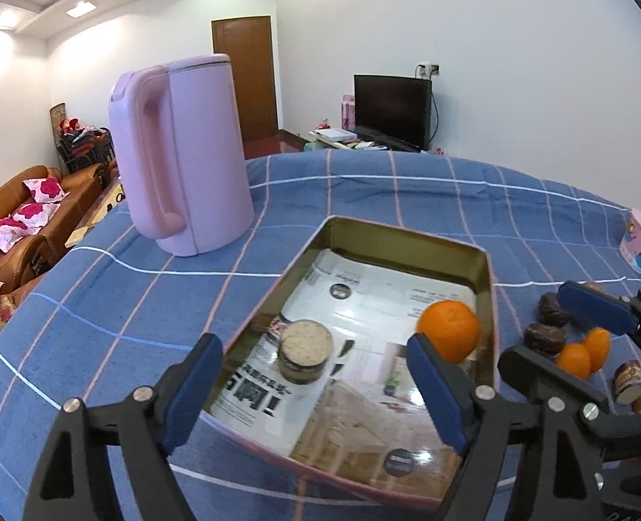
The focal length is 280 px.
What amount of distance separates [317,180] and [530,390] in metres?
0.345

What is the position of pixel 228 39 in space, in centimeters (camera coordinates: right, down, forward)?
(-128.4, -317.3, 286.3)

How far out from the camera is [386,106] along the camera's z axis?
5.239 feet

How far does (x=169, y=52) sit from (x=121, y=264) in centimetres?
413.7

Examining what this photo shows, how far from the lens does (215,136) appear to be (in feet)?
0.810

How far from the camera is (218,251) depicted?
0.299 meters

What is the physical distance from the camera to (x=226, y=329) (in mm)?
207

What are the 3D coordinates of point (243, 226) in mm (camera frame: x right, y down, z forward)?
(-93, -42, 326)

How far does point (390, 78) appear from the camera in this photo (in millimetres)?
1452

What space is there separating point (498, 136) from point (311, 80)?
7.869 ft

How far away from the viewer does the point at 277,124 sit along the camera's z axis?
396.2 cm

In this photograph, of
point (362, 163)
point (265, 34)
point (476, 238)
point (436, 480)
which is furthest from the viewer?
point (265, 34)

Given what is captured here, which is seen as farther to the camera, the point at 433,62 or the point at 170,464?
the point at 433,62

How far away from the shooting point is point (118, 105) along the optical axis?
0.143m

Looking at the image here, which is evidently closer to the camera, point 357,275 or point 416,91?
point 357,275

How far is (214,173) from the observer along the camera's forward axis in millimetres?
265

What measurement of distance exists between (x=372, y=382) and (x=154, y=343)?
0.175 metres

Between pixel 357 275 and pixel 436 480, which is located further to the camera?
pixel 357 275

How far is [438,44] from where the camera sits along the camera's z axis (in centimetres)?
115.6

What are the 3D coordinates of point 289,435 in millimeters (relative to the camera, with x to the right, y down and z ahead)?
(-18, 104, 141)

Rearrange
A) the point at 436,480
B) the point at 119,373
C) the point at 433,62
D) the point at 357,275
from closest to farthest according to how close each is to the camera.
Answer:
the point at 436,480 → the point at 119,373 → the point at 357,275 → the point at 433,62

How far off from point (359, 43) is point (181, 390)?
2.535 metres

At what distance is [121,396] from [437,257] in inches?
11.33
